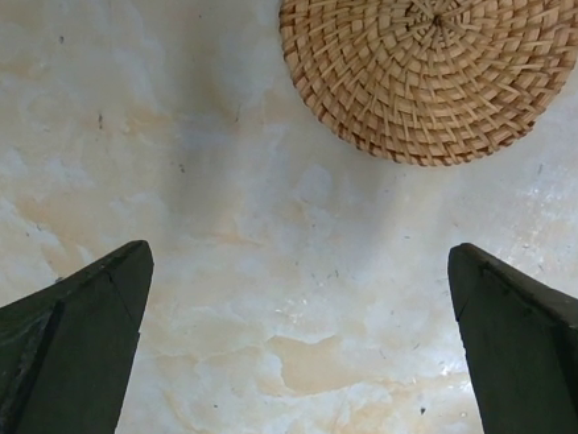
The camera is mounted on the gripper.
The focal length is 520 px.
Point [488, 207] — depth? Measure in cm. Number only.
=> 19.8
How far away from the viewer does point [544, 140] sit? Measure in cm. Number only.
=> 18.8
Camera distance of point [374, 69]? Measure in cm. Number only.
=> 18.3
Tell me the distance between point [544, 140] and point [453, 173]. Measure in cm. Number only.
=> 3.5
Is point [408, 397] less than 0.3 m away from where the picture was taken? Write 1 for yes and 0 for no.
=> 1
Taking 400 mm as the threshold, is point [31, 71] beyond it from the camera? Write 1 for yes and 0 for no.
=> 0
